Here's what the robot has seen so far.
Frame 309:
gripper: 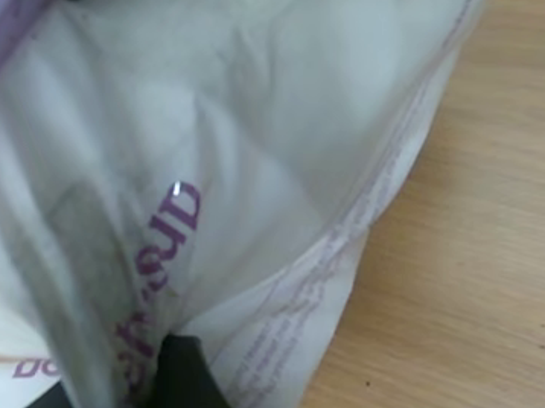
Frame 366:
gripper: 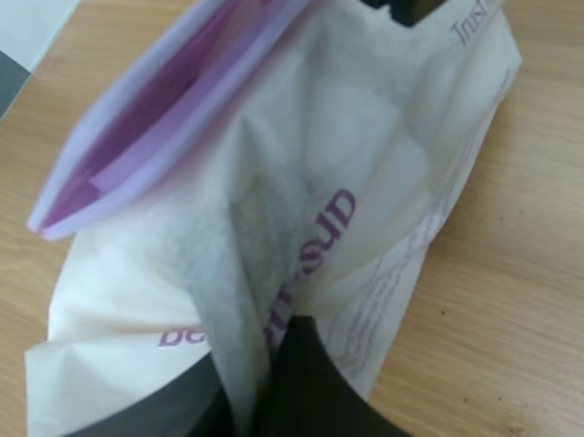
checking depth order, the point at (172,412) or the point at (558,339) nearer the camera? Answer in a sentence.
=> The closer one is the point at (172,412).
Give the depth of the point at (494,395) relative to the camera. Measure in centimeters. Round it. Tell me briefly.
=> 15 centimeters from the camera.
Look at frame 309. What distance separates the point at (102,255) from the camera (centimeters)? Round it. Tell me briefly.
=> 12 centimeters.
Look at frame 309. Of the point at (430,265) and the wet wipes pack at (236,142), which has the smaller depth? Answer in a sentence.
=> It's the wet wipes pack at (236,142).
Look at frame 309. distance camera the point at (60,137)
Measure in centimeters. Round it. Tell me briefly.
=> Approximately 11 centimeters.
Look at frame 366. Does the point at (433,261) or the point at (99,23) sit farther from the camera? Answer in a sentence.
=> The point at (99,23) lies farther out.
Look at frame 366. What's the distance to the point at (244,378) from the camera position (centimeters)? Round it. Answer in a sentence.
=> It's 10 centimeters away.
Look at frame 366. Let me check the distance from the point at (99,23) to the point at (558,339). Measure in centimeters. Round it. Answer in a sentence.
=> It's about 37 centimeters.
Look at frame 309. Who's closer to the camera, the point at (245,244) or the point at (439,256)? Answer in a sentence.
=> The point at (245,244) is closer.
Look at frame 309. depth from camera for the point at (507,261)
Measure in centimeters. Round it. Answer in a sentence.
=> It's roughly 18 centimeters from the lens.
